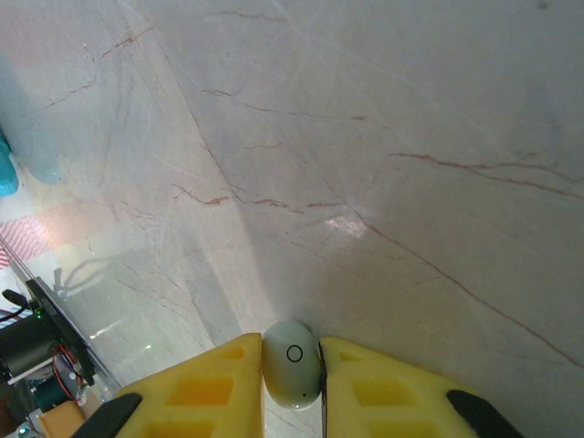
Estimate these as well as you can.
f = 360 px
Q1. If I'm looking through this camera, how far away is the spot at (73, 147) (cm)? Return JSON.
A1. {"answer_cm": 18}

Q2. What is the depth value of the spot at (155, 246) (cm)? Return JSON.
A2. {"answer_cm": 15}

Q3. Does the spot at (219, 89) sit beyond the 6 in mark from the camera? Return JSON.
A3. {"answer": false}

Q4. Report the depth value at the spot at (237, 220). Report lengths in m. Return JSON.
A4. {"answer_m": 0.10}

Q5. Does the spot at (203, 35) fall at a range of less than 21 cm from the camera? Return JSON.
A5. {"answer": true}

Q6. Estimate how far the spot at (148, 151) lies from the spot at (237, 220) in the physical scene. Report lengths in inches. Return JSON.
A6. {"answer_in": 2}

